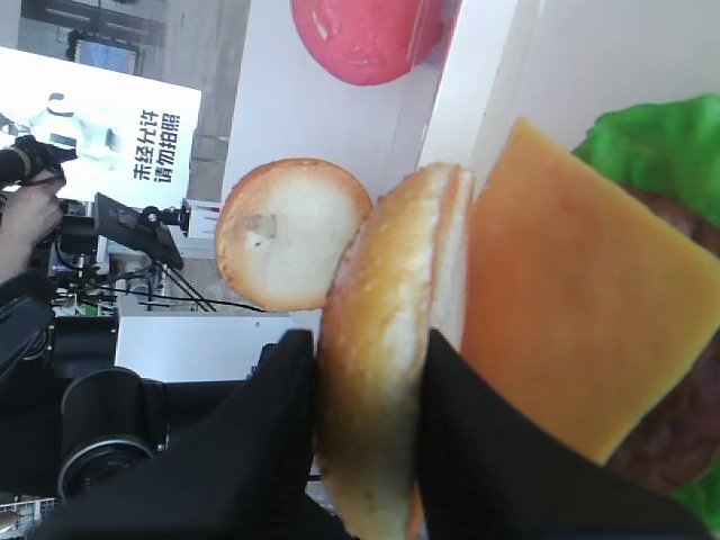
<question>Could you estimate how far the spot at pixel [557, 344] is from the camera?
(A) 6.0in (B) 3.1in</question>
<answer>A</answer>
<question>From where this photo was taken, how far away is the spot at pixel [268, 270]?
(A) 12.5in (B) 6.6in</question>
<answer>A</answer>
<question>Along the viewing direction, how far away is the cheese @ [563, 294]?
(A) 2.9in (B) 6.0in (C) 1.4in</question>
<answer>B</answer>
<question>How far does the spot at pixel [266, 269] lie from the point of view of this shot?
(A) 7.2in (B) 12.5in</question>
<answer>B</answer>
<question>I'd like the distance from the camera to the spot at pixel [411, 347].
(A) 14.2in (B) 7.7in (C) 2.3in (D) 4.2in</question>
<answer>D</answer>
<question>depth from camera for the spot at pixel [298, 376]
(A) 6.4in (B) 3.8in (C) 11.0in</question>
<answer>B</answer>
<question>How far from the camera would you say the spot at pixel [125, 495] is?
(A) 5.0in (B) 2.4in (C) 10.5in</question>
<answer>B</answer>
